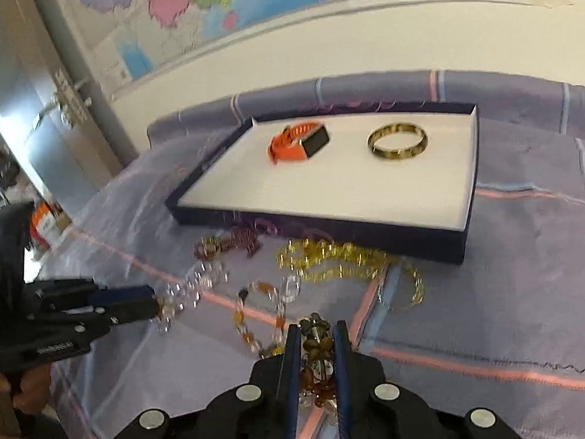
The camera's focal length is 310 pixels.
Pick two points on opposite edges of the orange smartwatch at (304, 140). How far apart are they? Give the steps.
Real size ≈ 7.1 cm
Opposite edges: (267, 151), (328, 134)
Size in the image = sqrt((328 - 267)^2 + (151 - 134)^2) = 63 px
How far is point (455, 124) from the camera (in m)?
0.283
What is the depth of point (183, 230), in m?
0.319
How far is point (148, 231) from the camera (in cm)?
34.7
